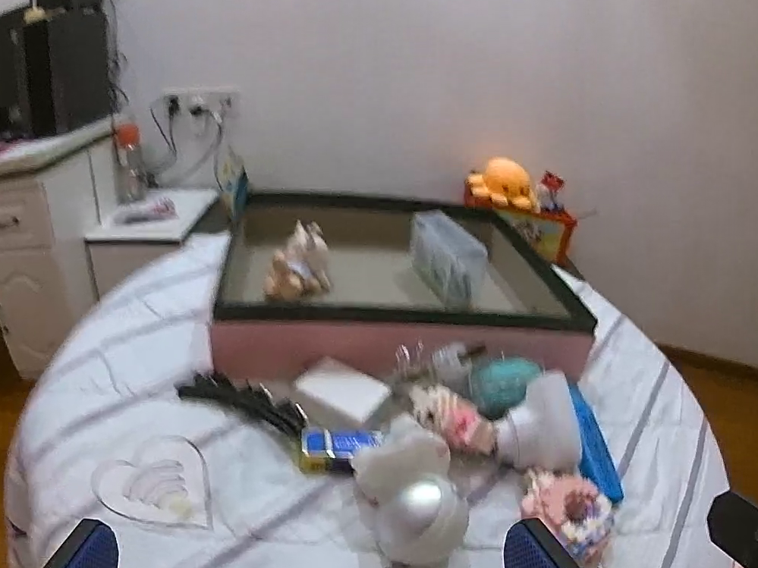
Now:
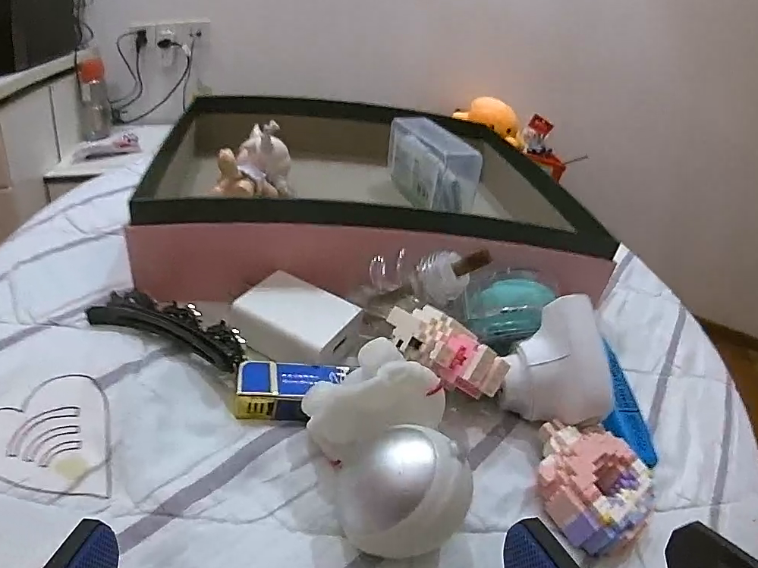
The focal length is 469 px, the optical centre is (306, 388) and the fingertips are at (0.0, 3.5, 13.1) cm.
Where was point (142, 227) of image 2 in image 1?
[222, 325]
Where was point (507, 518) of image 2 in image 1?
[498, 539]
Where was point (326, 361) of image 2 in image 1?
[366, 428]
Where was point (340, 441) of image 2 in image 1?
[376, 487]
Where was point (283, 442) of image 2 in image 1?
[337, 488]
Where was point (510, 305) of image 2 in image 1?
[504, 380]
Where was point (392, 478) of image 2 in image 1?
[411, 510]
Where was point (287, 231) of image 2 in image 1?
[333, 328]
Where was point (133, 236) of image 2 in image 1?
[214, 332]
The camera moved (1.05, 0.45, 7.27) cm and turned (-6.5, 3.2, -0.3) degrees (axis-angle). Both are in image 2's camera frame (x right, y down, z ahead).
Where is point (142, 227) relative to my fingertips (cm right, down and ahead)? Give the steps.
In image 1: (222, 325)
Lens distortion: too large to triangulate
Depth ≈ 20.7 cm
Right of the camera ≈ -8.0 cm
Down from the camera ≈ -7.7 cm
Offset = (right, down, depth) − fingertips = (-8.0, -7.7, 20.7) − (0.0, 3.5, 13.1) = (-8.0, -11.2, 7.6) cm
If I closed now, would that point be between the fingertips? no
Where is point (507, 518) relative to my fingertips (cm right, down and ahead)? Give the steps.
In image 1: (498, 539)
Lens distortion: too large to triangulate
Depth ≈ 16.5 cm
Right of the camera ≈ 7.8 cm
Down from the camera ≈ 5.1 cm
Offset = (right, down, depth) − fingertips = (7.8, 5.1, 16.5) − (0.0, 3.5, 13.1) = (7.8, 1.6, 3.4) cm
If I closed now, would that point be between the fingertips? no
